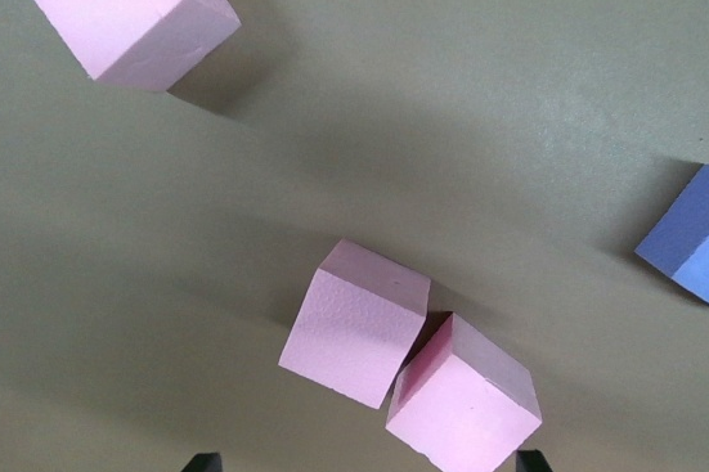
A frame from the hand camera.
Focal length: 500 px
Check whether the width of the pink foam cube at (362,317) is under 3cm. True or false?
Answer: False
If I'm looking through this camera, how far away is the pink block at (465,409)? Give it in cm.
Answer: 26.0cm.
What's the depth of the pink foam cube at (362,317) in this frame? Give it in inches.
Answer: Depth: 9.8in.
